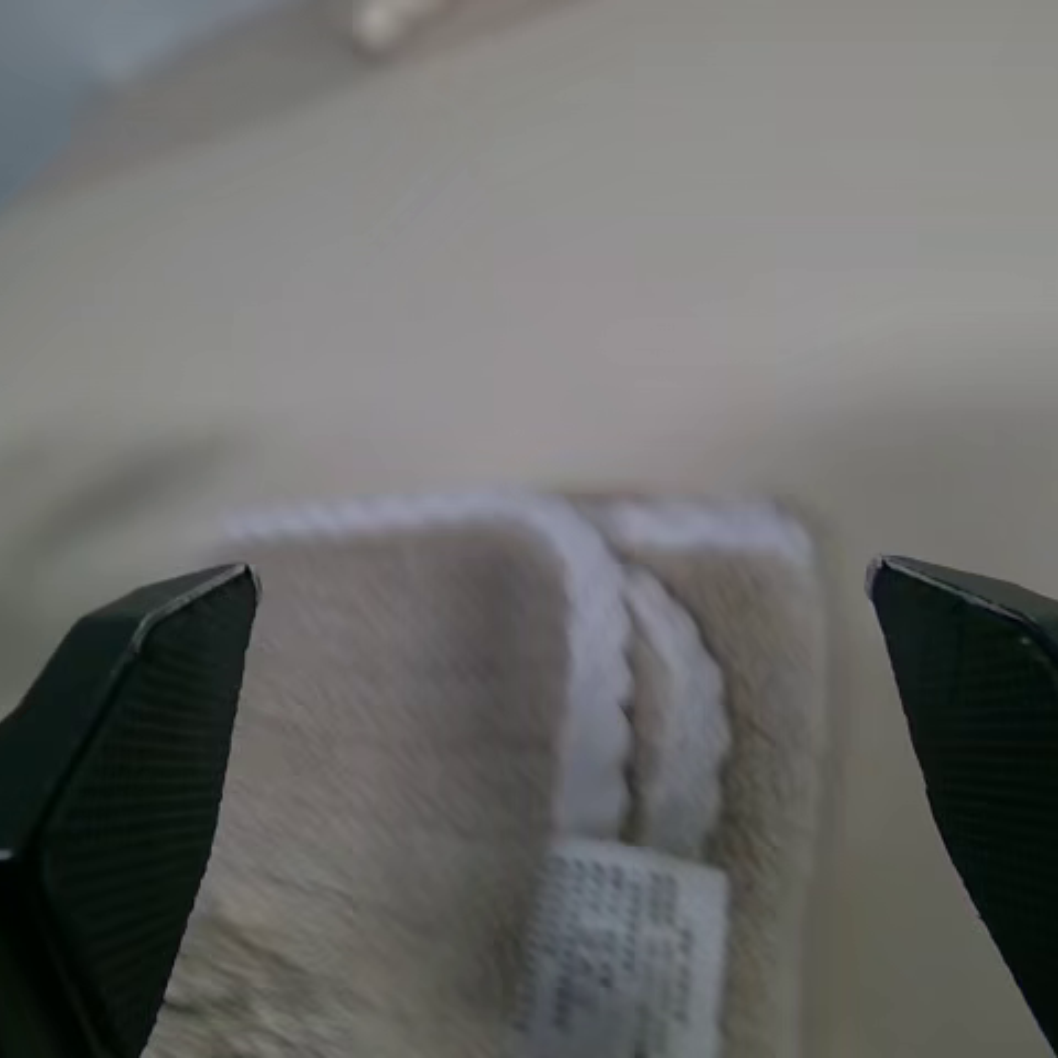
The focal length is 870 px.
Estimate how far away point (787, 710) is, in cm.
14.9
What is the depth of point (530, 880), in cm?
15.3
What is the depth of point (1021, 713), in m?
0.073
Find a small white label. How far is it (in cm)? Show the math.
Position in the image: (620, 946)
Opposite edges: (529, 946), (725, 962)
Span in the image = √((725 - 529)² + (962 - 946)²) = 197 px
Physical span ≈ 3.3 cm
Distance from the camera = focal length · physical span / span in the image = 870 · 3.3 / 197 = 14.6 cm
